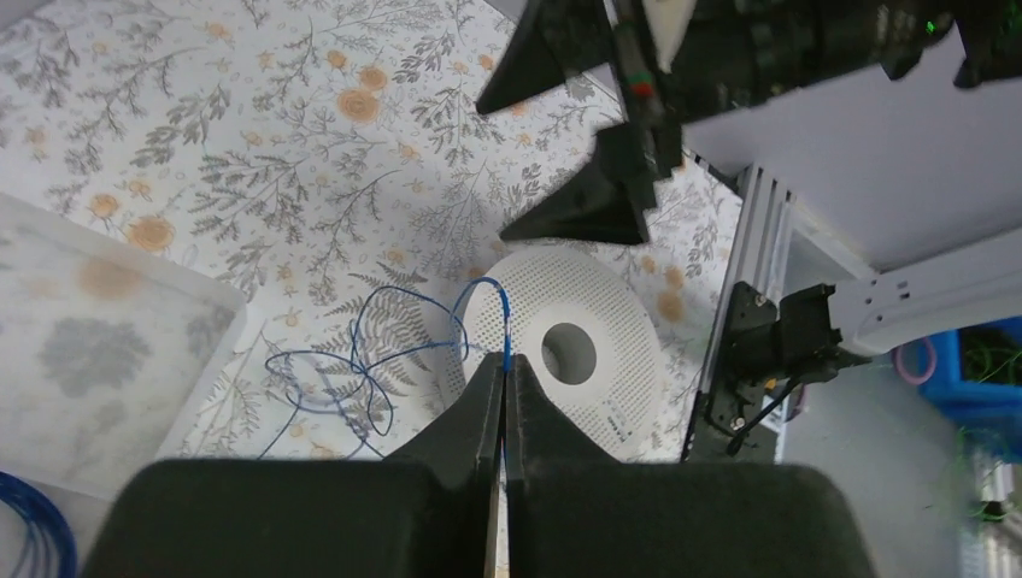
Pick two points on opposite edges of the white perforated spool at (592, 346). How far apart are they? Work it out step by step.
True size ~ 19.4 cm
Edge pixels: (518, 251), (651, 422)
Size in the image = sqrt((651 - 518)**2 + (422 - 251)**2) = 217 px
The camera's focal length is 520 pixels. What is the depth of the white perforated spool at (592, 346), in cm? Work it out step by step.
Distance = focal length * true size / size in the image = 520 * 19.4 / 217 = 46.5 cm
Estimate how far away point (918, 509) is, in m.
0.68
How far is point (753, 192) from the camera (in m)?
0.75
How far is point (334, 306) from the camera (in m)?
0.44
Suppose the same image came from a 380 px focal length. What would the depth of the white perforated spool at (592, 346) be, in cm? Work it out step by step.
Distance = focal length * true size / size in the image = 380 * 19.4 / 217 = 34.0 cm
